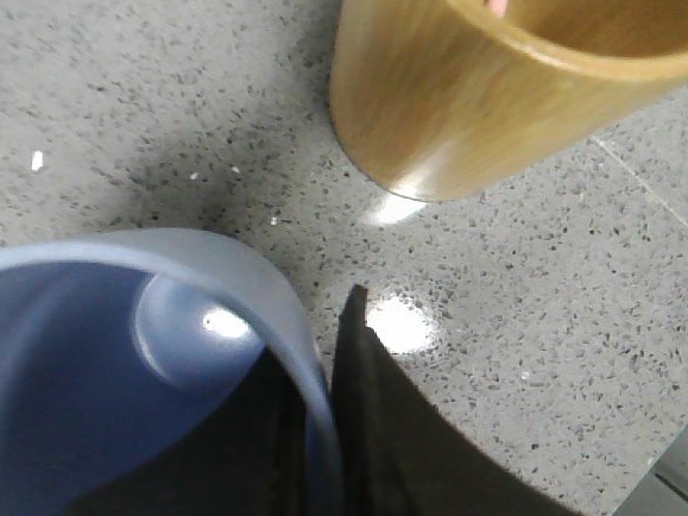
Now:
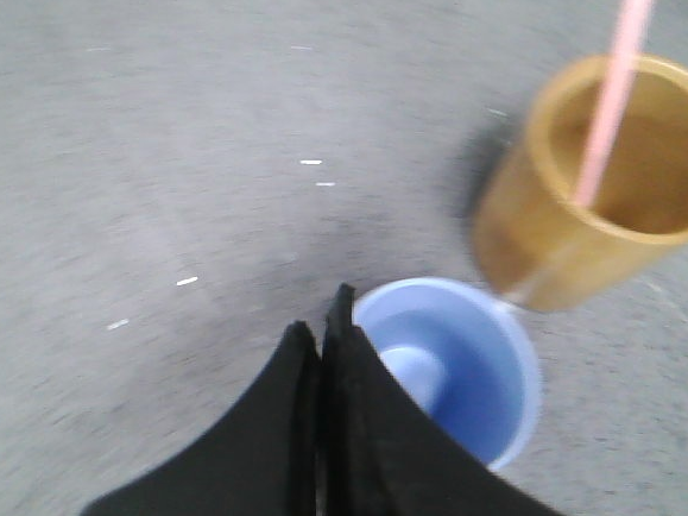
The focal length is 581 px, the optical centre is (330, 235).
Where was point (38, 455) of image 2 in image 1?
out of view
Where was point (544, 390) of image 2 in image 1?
[446, 314]
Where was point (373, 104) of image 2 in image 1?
out of view
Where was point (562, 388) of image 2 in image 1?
[471, 307]
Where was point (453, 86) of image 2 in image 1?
out of view
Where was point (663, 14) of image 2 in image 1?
out of view
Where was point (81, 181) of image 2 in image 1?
out of view
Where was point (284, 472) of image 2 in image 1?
on the gripper
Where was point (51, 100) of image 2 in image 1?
out of view
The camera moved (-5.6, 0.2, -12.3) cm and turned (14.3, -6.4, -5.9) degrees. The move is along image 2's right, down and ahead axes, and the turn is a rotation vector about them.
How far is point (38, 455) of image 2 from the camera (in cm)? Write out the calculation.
Same point in image 1: out of view, so can't triangulate
Estimated depth ≈ 31.3 cm
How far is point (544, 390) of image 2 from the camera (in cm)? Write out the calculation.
Same point in image 1: (446, 314)
Lens distortion: small
Corrected for the turn = (446, 314) rotated by (-14.3, 6.4, 5.9) degrees = (509, 492)
Disparity in y = 492 - 390 = 102 px
Pixels from centre = 492 - 235 = 257 px
Depth = (focal length × move down - pixels from centre × move ahead) / disparity = (581 × 0.2 - 257 × (-12.3)) / 102 = (116.2 - (-3161.1)) / 102 = 3277.3 / 102 = 32.1 cm
